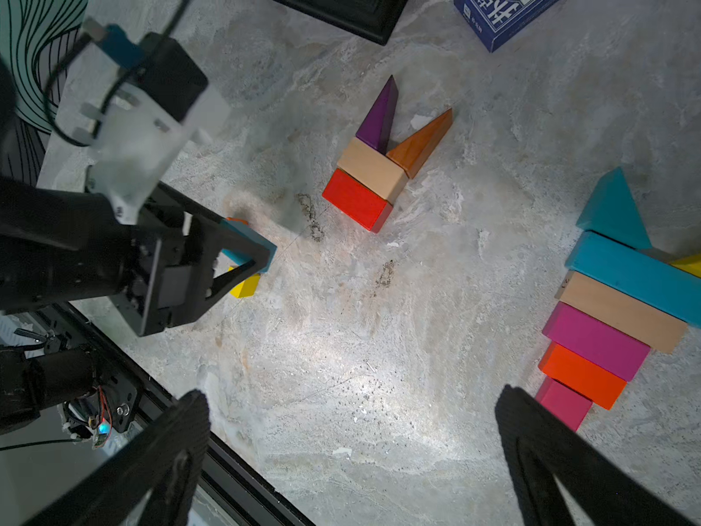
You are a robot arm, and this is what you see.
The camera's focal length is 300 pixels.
Of the red block at (348,194) and the beige block at (643,322), which is nearer to your fingertips?
Answer:
The answer is the red block.
